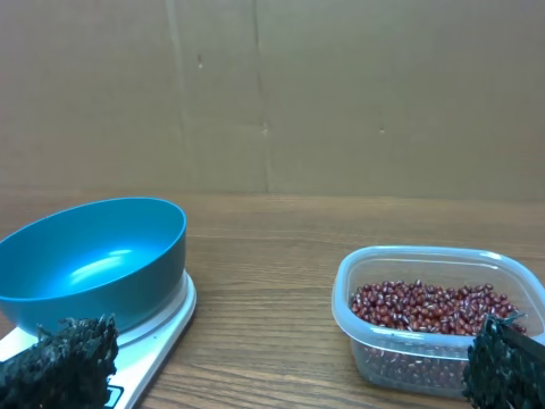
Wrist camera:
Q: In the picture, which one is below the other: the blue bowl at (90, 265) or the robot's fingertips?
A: The robot's fingertips
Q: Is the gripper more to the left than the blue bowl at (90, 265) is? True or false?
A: False
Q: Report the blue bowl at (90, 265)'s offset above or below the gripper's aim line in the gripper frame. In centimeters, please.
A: Down 15 cm
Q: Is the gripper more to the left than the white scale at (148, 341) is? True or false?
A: False
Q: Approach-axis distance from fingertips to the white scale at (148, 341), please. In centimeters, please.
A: 17 cm
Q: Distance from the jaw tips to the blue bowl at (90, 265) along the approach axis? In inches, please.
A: 10 in
